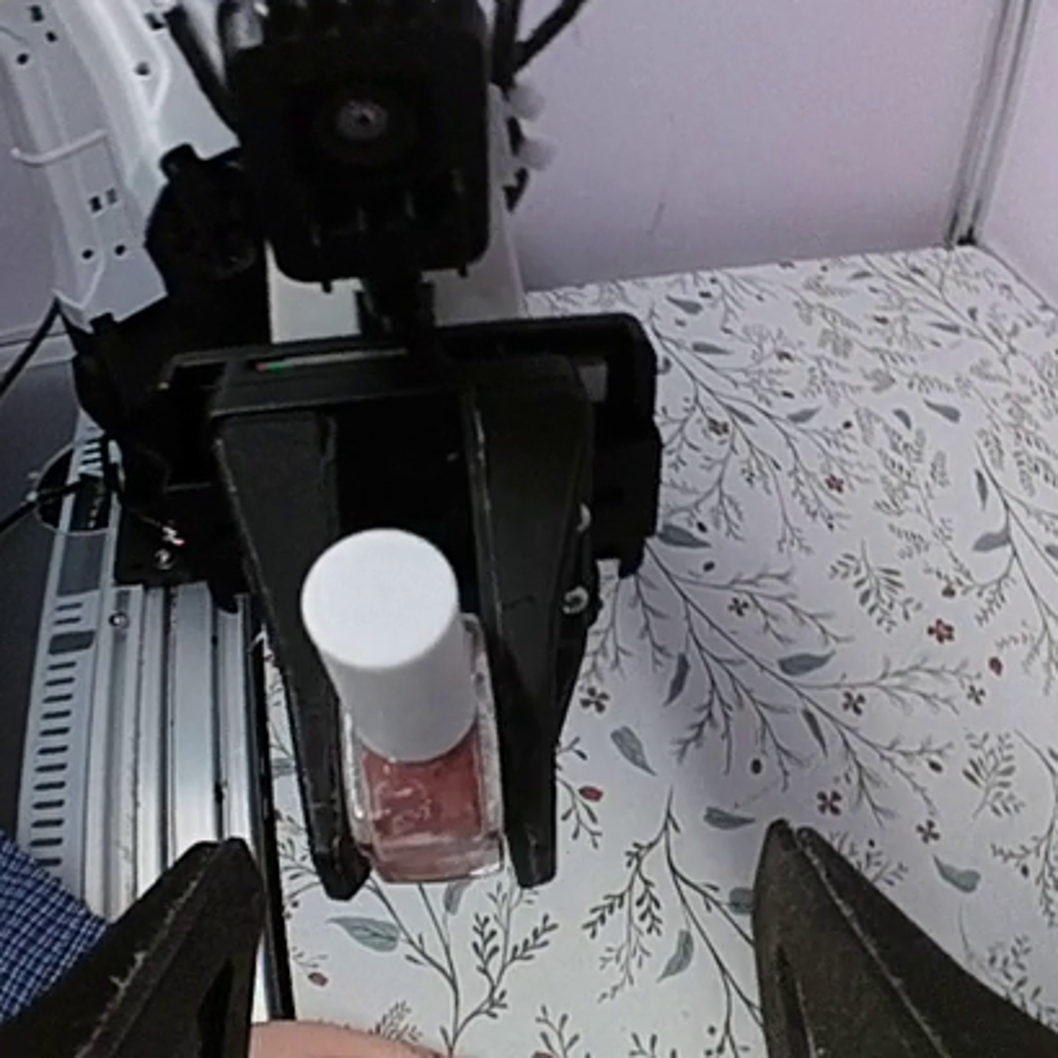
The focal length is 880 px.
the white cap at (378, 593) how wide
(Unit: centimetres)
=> About 1.4 cm
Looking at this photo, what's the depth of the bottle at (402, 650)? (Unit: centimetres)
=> About 8.2 cm
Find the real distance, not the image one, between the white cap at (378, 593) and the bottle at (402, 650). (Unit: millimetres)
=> About 6 mm
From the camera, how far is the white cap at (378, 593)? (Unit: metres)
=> About 0.085 m
